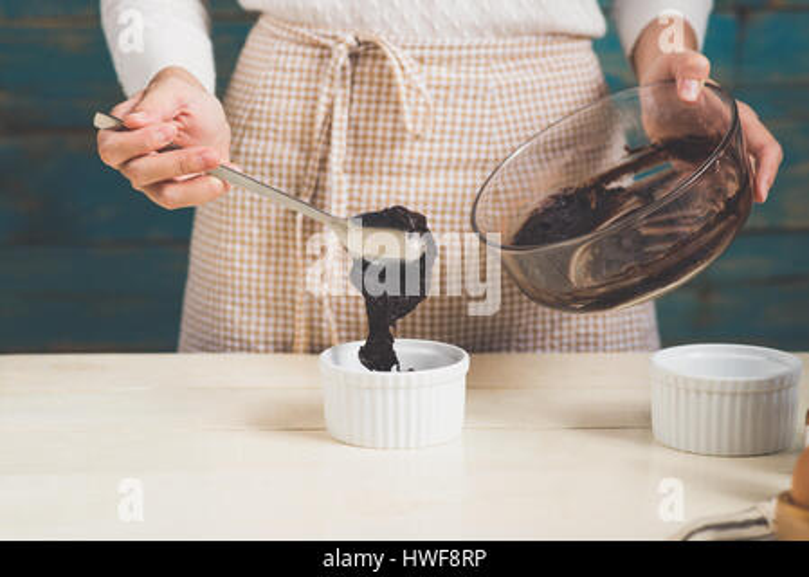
**Question:** By what amount is the apron located at [372, 164] deeper than the metal spoon located at [337, 224]?
**Answer:** approximately 17.7cm

**Question:** how far away is the white ramekin located at [395, 395] from the camera in this shot
**Answer:** approximately 96.2cm

**Question:** From where this photo was taken, how far away is the glass mixing bowl?
**Answer:** approximately 104.7cm

**Question:** which is nearer, point [92, 421] or point [427, 163]
**Answer:** point [92, 421]

